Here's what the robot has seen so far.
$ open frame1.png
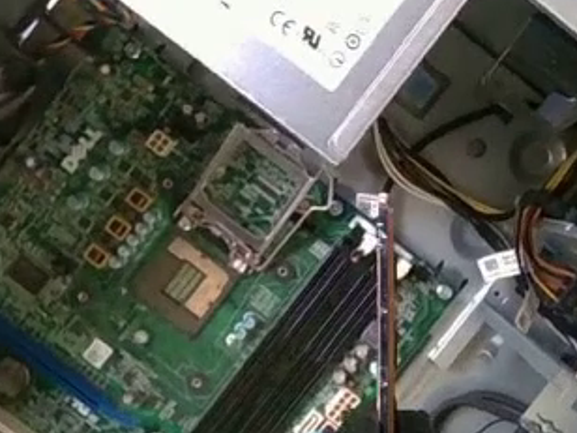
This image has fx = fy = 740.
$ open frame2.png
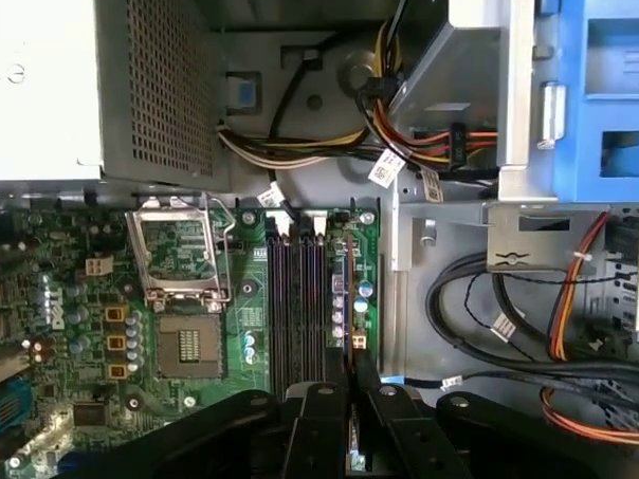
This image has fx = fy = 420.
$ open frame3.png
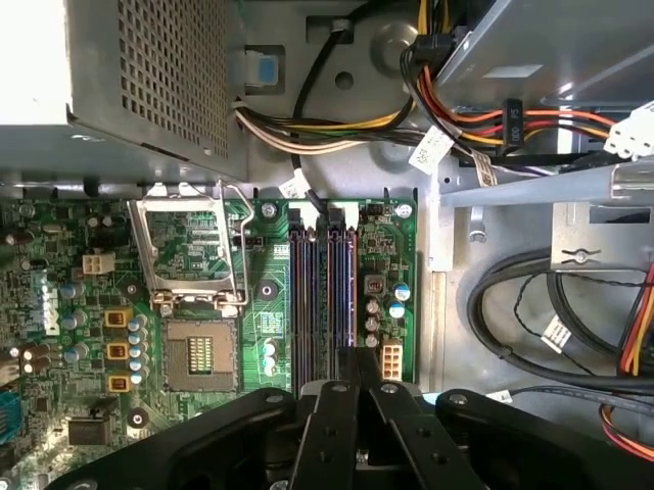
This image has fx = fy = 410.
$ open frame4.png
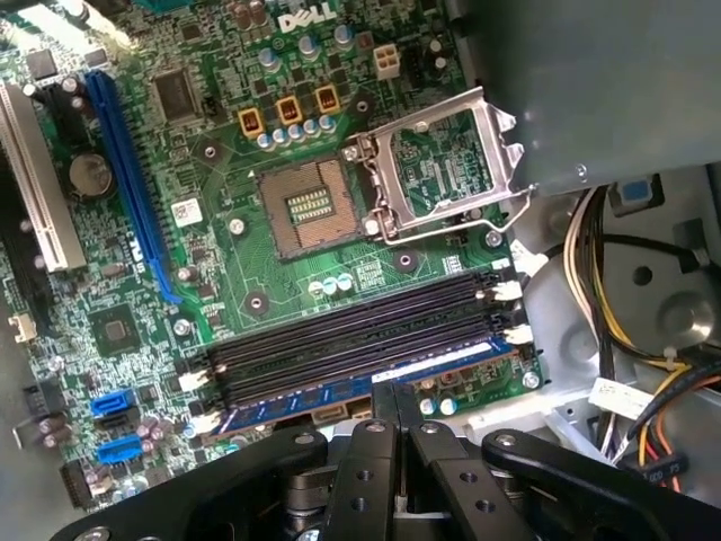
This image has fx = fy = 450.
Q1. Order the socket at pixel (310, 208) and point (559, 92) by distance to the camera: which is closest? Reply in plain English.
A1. point (559, 92)

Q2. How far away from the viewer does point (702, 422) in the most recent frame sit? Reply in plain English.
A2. Its depth is about 18.0 cm.

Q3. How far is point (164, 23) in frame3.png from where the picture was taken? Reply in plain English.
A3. About 11.3 cm from the camera.

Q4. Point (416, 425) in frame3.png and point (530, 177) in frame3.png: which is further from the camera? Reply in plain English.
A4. point (530, 177) in frame3.png

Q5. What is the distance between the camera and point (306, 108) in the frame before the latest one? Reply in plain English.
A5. About 22.0 cm from the camera.

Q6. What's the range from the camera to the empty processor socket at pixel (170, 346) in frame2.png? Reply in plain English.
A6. Roughly 26.0 cm.

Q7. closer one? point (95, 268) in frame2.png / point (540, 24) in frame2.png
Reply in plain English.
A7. Pretty sure it's point (540, 24) in frame2.png.

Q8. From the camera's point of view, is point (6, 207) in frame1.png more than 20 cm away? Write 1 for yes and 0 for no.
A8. 1

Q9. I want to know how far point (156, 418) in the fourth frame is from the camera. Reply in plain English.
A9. About 22.3 cm.

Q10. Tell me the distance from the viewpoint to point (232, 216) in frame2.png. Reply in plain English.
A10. Roughly 23.6 cm.

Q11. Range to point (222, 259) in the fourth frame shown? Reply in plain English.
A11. Point (222, 259) in the fourth frame shown sits about 21.5 cm away.

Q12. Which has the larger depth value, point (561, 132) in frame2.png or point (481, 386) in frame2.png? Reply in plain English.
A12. Point (481, 386) in frame2.png.

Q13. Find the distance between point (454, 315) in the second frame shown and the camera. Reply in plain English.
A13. 27.5 cm or so.

